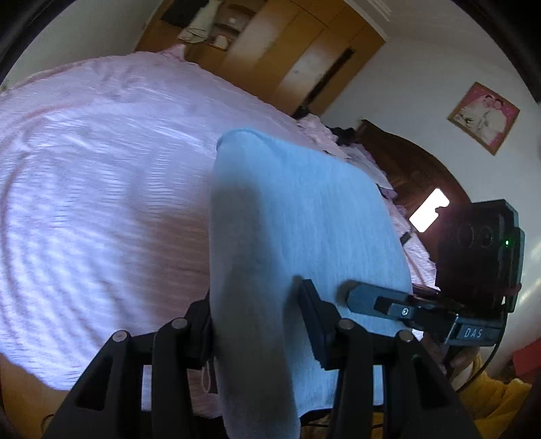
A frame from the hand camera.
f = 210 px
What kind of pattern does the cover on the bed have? Faint, pale purple patches
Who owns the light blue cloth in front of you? I can't tell who owns it just from looking at it.
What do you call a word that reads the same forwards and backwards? It's called a palindrome.
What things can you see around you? I can see a light blue cloth, a bed with a pale cover, wooden furniture, a picture on the wall and black gripper parts.
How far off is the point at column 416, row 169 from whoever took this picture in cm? Depth: 120.5 cm.
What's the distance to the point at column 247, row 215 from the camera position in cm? Maybe 11.5 cm.
